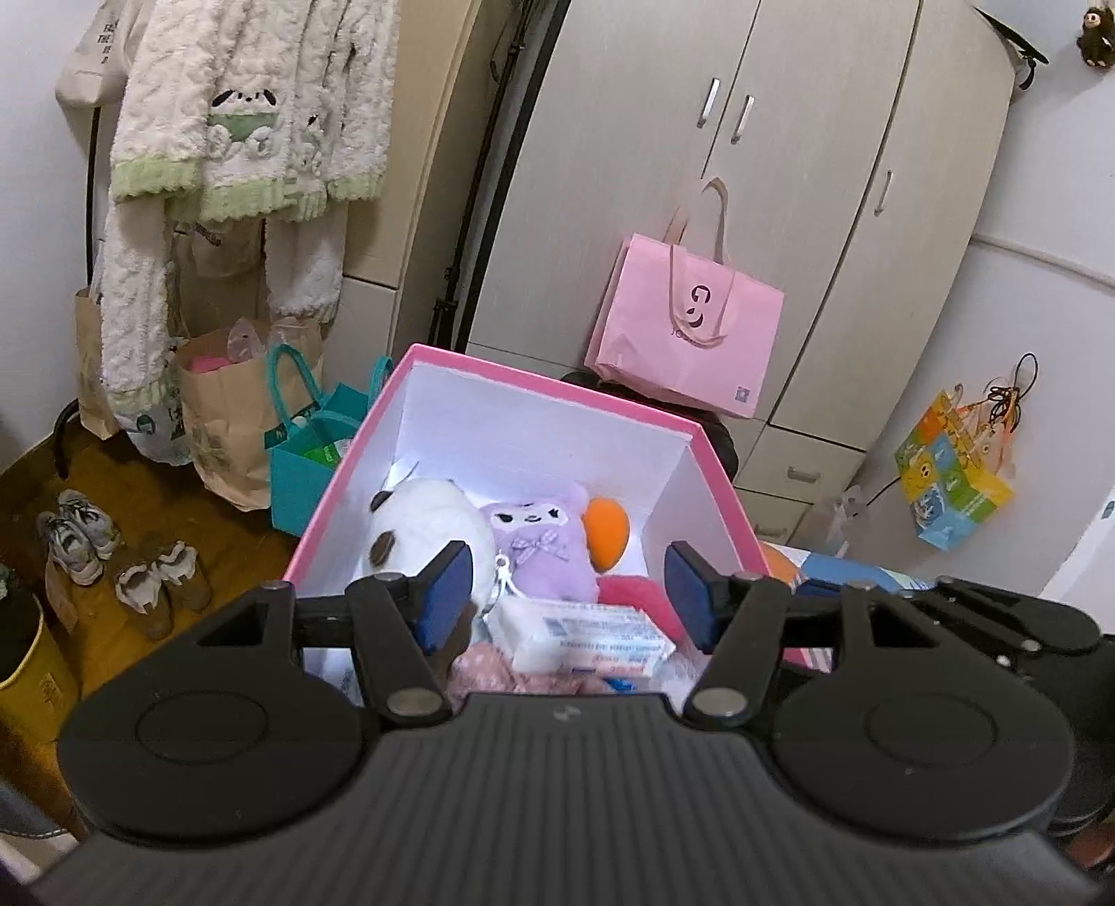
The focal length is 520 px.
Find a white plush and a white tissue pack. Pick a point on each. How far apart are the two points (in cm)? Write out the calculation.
White plush: pixel (419, 523), depth ≈ 24.1 cm
White tissue pack: pixel (586, 638), depth ≈ 22.4 cm
Gap in the image plane ≈ 9.4 cm
Depth gap = 24.1 − 22.4 = 1.7 cm
Straight-line distance = √(gap in the image plane² + depth gap²) = √(9.4² + 1.7²) = 9.6 cm
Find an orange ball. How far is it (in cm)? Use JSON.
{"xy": [608, 528], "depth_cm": 35.1}
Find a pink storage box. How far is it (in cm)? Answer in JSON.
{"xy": [551, 387], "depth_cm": 33.4}
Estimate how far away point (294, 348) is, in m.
0.902
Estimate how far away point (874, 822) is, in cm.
3.4
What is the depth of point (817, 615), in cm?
8.7
